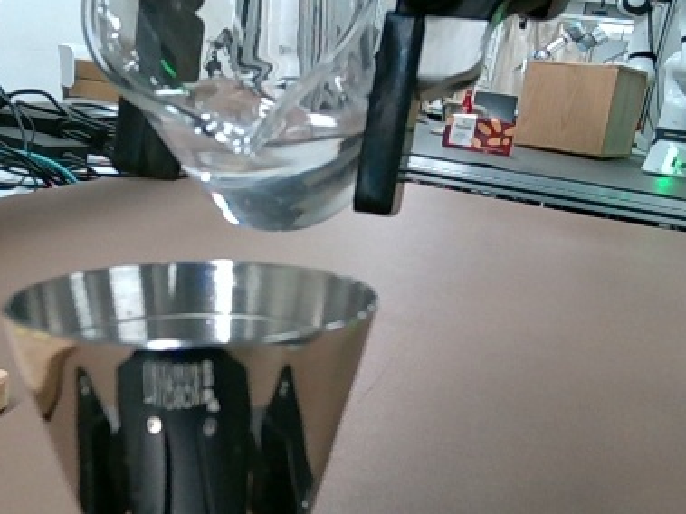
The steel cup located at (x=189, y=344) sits 74 millimeters from the camera.
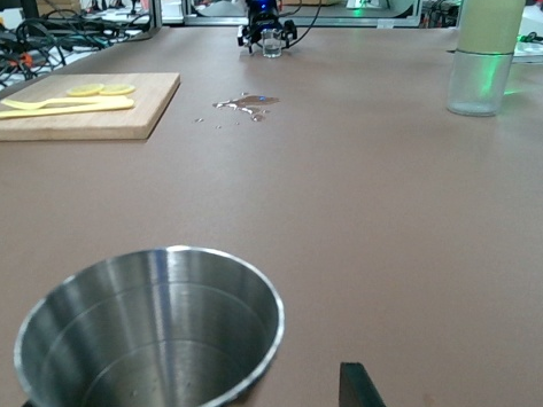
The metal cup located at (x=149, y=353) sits 124 millimeters from the camera.
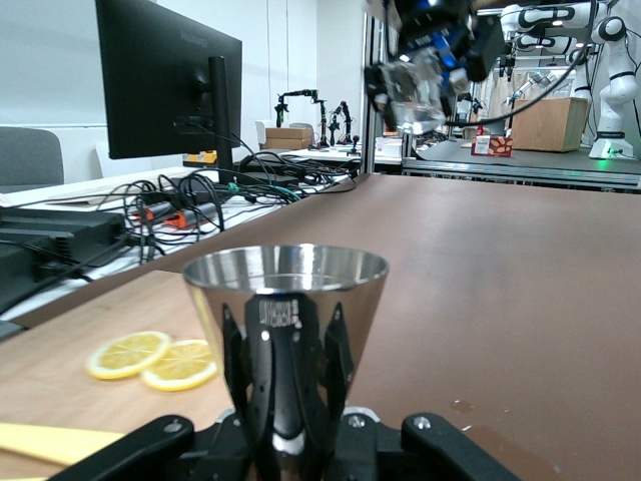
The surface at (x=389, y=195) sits 1021 millimeters from the camera.
